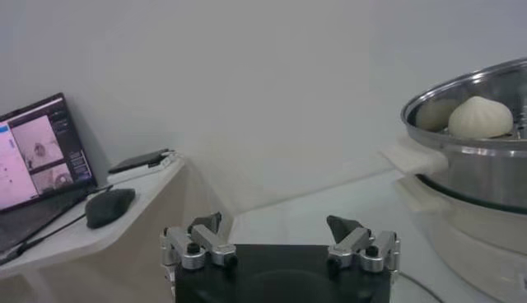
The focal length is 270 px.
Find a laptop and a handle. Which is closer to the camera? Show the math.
Laptop: pixel (48, 181), depth ≈ 70.7 cm
Handle: pixel (414, 159), depth ≈ 30.8 cm
Compare the depths: 30.8 < 70.7
Answer: handle
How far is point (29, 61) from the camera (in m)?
0.672
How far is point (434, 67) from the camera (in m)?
0.586
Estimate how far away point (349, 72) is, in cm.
60.7
